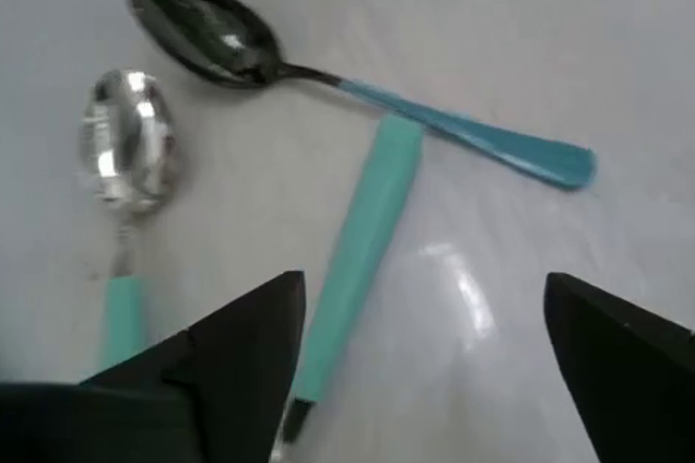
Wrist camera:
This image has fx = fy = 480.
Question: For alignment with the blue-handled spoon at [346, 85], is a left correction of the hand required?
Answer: yes

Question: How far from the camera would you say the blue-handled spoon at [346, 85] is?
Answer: Somewhere near 0.206 m.

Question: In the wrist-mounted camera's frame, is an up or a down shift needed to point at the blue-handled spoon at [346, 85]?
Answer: Move up in the image.

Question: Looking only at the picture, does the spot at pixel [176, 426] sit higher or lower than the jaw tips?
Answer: In the picture, the spot at pixel [176, 426] appears lower than the jaw tips.

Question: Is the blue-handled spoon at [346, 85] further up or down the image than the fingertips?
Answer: In the image, the blue-handled spoon at [346, 85] appears further up.

